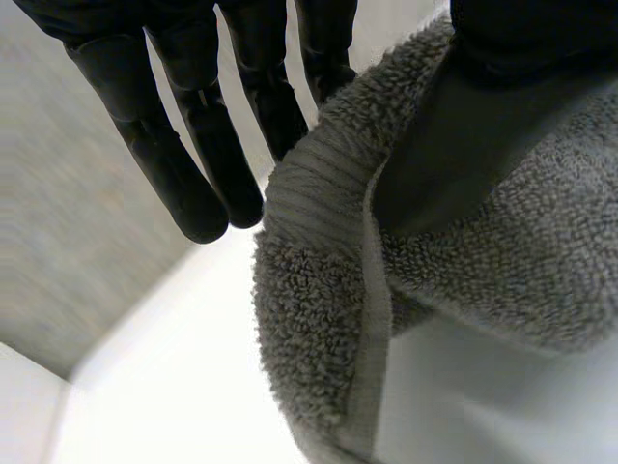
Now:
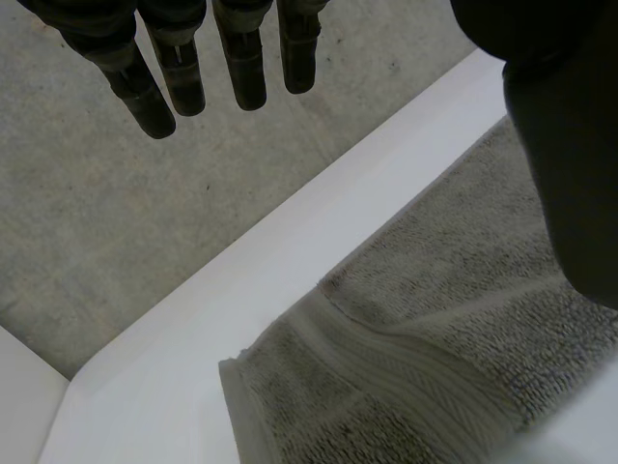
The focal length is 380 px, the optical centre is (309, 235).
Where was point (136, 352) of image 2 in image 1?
[131, 347]
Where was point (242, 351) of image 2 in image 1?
moved
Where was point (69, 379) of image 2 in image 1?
[64, 378]
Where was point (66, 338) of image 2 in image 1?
[59, 343]
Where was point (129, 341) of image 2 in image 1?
[122, 338]
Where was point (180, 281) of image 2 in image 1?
[165, 277]
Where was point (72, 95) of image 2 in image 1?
[38, 105]
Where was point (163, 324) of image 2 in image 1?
[154, 318]
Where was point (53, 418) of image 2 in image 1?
[57, 417]
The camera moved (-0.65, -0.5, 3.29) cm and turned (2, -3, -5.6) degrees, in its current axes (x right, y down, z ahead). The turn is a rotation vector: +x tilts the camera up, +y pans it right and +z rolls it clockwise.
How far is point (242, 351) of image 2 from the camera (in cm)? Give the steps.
In image 1: it moved, so can't triangulate
Depth ≈ 36.1 cm
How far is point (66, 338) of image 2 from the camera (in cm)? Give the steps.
In image 1: (59, 343)
Lens distortion: small
Corrected for the turn = (59, 343) rotated by (-2, 3, 5.6) degrees = (75, 330)
Disparity in x = 75 - 66 = 9 px, too small to triangulate
Depth ≈ 58.3 cm
